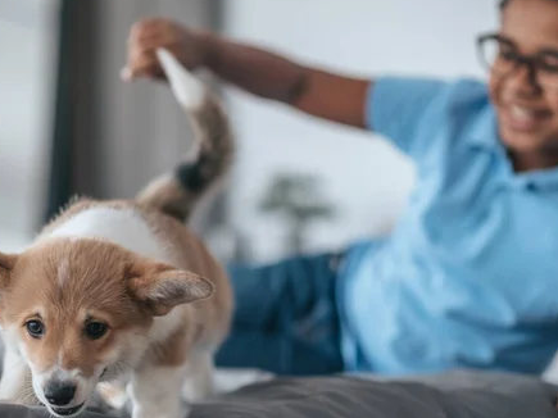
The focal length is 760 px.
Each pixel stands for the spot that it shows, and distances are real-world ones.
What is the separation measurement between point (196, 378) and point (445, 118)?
0.70m

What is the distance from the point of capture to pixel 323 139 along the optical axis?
329 cm

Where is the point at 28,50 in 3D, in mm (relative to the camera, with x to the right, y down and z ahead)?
(-925, -586, 2775)

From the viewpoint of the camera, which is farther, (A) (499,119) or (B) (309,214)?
(B) (309,214)

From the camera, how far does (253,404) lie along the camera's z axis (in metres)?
0.83

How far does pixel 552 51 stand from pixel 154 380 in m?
0.83

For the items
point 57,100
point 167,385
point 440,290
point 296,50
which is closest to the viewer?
point 167,385

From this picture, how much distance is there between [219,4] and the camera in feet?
12.0

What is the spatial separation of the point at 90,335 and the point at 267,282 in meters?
0.88

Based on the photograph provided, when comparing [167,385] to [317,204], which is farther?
[317,204]

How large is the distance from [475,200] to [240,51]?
51cm

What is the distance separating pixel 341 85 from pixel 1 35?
1.71m

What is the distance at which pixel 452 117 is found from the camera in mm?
1418

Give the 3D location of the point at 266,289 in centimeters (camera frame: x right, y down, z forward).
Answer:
(-3, 17, 158)

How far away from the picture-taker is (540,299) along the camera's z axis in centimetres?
124

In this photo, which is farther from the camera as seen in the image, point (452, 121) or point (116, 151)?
point (116, 151)

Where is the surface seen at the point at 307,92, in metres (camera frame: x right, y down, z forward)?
(0.05, -0.23, 1.50)

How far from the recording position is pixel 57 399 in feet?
2.16

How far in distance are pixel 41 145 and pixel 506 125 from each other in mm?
1914

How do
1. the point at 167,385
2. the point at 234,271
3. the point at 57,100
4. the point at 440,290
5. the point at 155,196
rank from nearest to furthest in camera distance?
the point at 167,385
the point at 155,196
the point at 440,290
the point at 234,271
the point at 57,100

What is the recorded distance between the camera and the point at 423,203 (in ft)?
4.53

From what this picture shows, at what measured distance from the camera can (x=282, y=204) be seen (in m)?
3.06

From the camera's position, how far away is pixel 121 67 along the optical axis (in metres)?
2.96
